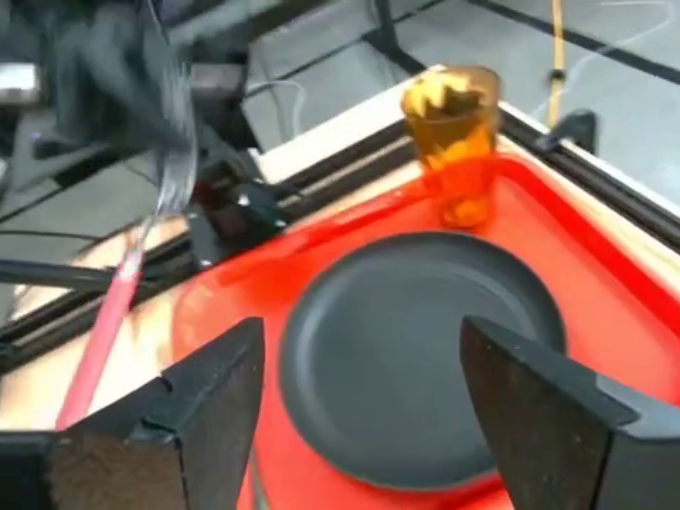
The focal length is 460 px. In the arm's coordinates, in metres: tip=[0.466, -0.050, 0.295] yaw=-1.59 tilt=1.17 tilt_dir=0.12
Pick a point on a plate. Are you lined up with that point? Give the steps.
Plate: pixel (429, 356)
Spot straight below the gripper: below the picture
Error right in the picture ≈ -0.002 m
Error up in the picture ≈ 0.169 m
Picture right, in the arm's axes = (cos(yaw), sin(yaw)) = (cos(-1.59), sin(-1.59)) = (-0.019, -1.000)
Picture up, in the arm's axes = (-sin(yaw), cos(yaw)) = (1.000, -0.019)
Move = error right × picture right + error up × picture up = -0.002 × (-0.019, -1.000) + 0.169 × (1.000, -0.019) = (0.169, -0.001) m
New position = tip + move = (0.466, -0.050) + (0.169, -0.001) = (0.635, -0.051) m
Length of the move = √(0.169² + (-0.001)²) = 0.169 m
Lined up (within 0.02 m)? 0.169 ≥ 0.02, so no
